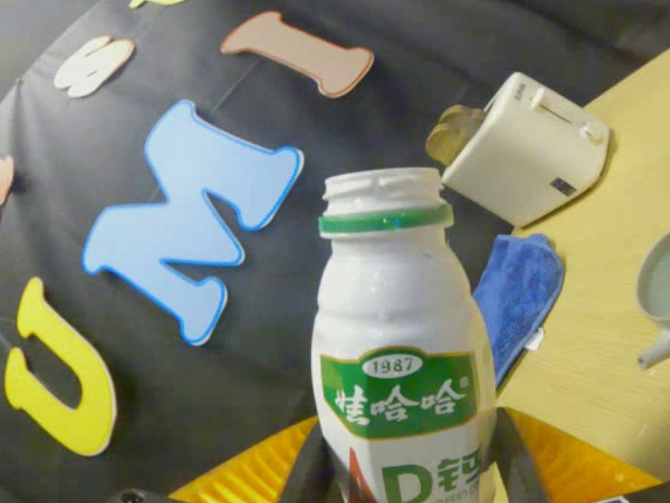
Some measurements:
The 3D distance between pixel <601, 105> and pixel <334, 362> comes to 71.3 centimeters.
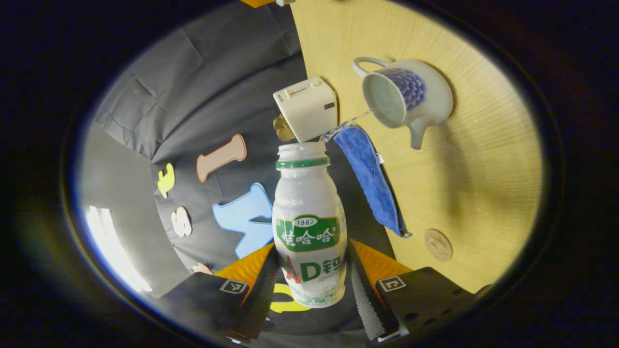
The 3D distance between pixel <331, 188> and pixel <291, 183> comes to 3.0 centimeters.
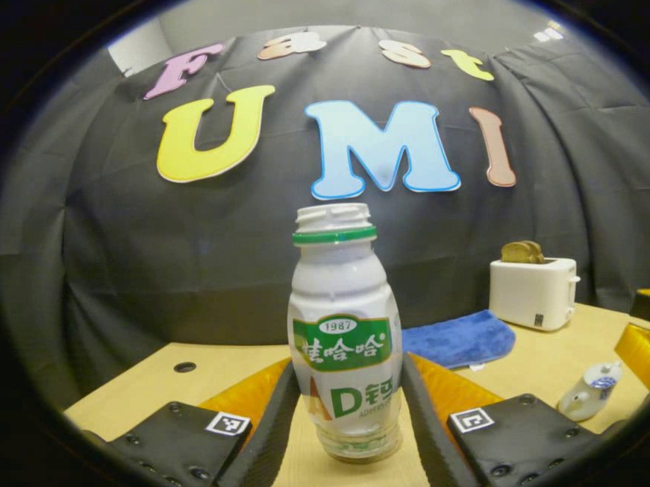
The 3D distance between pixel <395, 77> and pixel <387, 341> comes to 84.3 centimeters.
